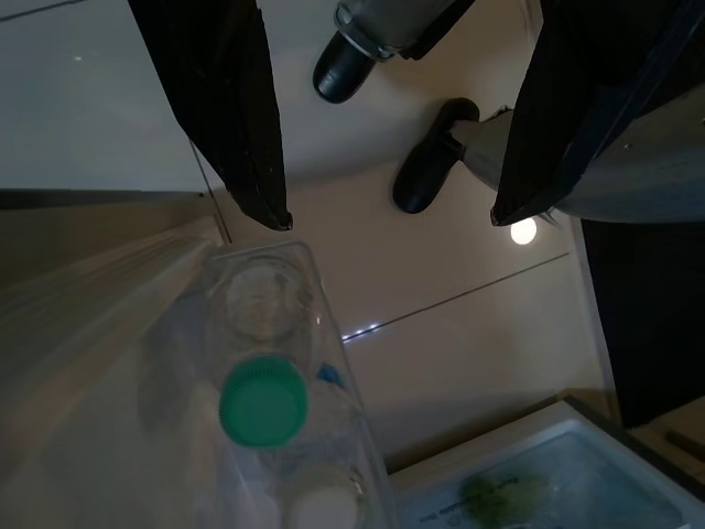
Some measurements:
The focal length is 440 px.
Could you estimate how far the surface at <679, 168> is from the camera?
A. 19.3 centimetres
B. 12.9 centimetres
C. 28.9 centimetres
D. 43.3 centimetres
A.
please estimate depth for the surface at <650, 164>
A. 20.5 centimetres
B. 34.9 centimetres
A.
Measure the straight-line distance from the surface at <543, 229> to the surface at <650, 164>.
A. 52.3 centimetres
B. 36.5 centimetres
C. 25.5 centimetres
A.
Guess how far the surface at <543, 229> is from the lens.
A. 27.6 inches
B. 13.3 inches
A.
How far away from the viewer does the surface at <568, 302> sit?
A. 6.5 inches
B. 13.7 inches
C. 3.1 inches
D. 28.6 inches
D.
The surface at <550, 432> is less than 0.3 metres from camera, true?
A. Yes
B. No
B.
